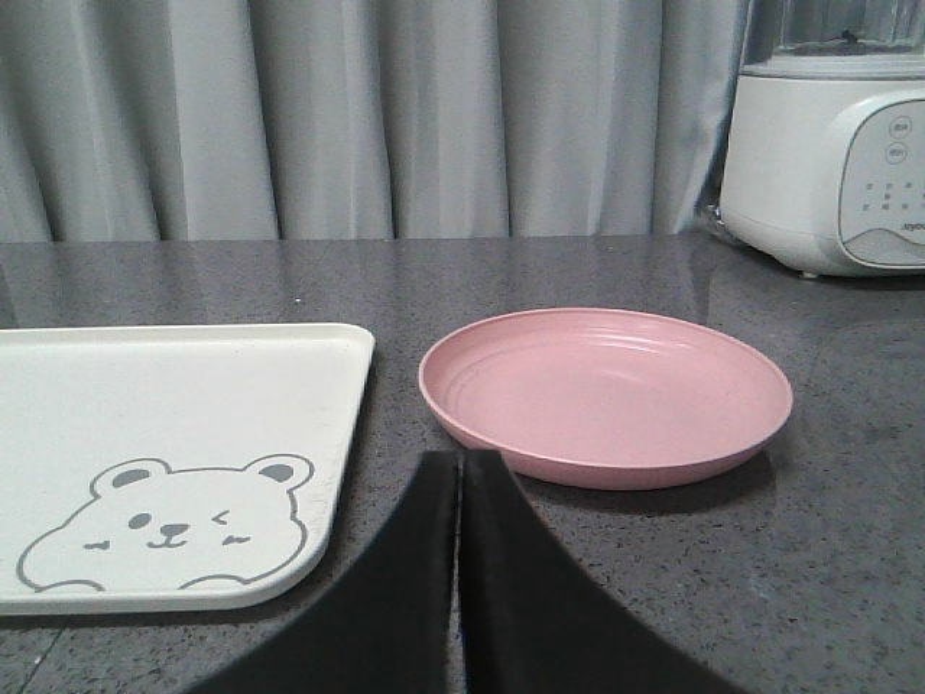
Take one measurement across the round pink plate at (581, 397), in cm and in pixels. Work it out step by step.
True size ≈ 18.7 cm
Edges: (420, 387), (789, 410)
Size in the image = √((789 - 420)² + (410 - 387)²) = 370 px
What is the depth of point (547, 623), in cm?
7.0
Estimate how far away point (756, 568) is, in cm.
29.2
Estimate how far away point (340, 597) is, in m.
0.075
